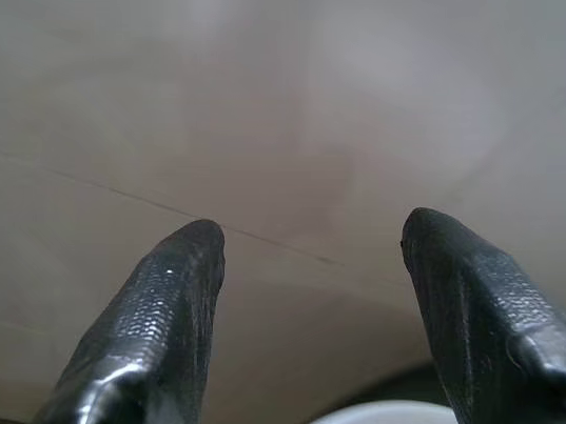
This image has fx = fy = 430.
(1) What distance is there between pixel (298, 242) and pixel (237, 133), in centimetres? Number only.
Solution: 7.1
(2) Distance to pixel (190, 178) exceeds distance to pixel (321, 42) by how much, in centimetres? Number only.
Solution: 5.5
(3) Check if pixel (298, 242) is closer to camera than pixel (96, 17). Yes or no?
Solution: No
(4) Determine whether pixel (237, 133) is located at a distance greater than 8 centimeters from the camera. Yes or no?
Solution: Yes
(5) Find the real distance, not the image one, between pixel (96, 17) and pixel (321, 42). (Unit: centimetres) Number only.
Solution: 7.6
(6) From where this photo was taken, how far away is pixel (190, 149), in centimetres? Number only.
Solution: 18.0
(7) Could you tell me how far apart pixel (190, 178) and pixel (190, 149) really are, in centimetres? Number only.
Solution: 1.7
